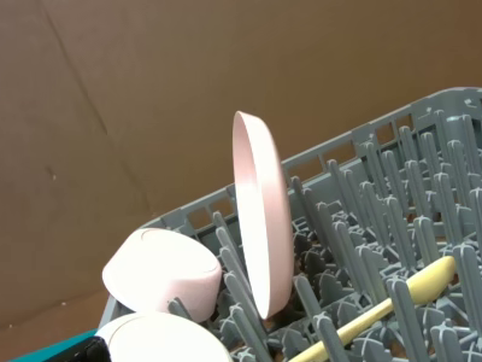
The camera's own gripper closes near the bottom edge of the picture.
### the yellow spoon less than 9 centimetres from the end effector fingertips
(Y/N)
N.

